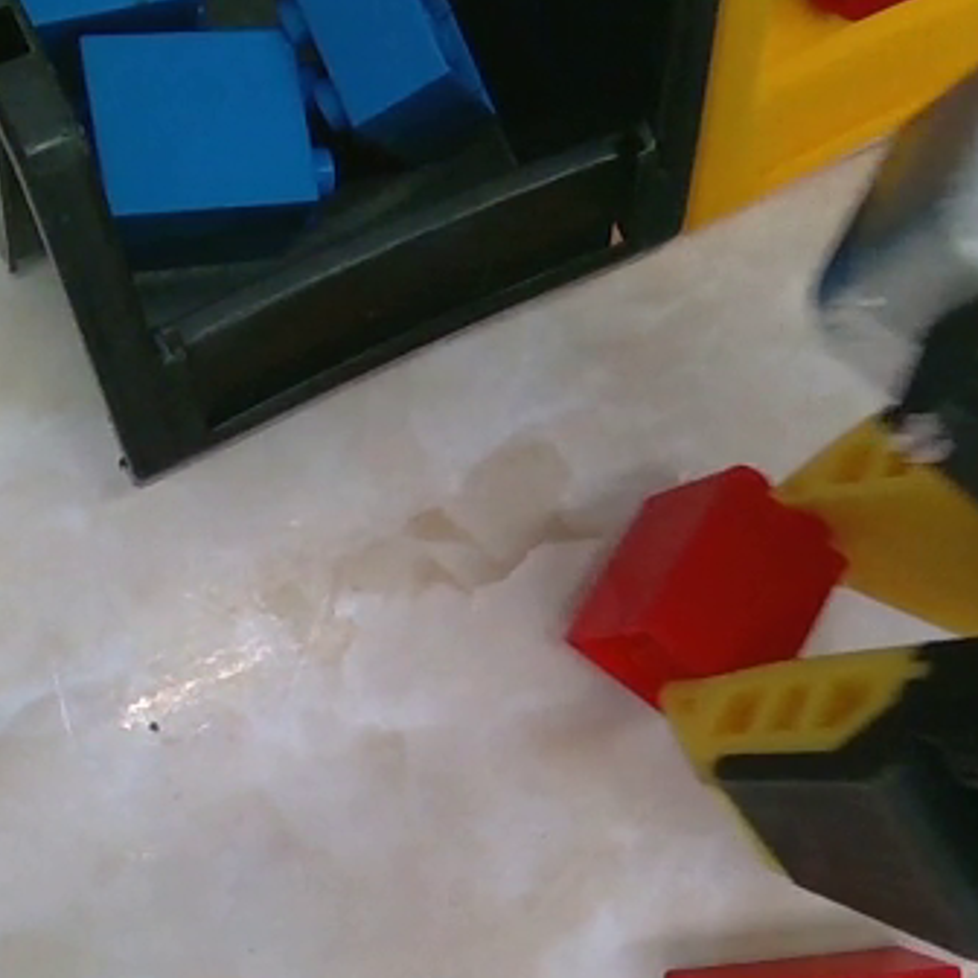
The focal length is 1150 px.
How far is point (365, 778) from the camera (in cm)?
24.1
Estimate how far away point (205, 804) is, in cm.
23.3
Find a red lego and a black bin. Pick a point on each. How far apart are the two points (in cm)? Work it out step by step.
Red lego: at (717, 583), depth ≈ 22.0 cm
Black bin: at (586, 21), depth ≈ 20.8 cm
Difference in the image plane ≈ 10.6 cm
Depth difference = 22.0 - 20.8 = 1.2 cm
Distance = √(difference in the image plane² + depth difference²) = √(10.6² + 1.2²) = 10.7 cm
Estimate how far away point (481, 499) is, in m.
0.249
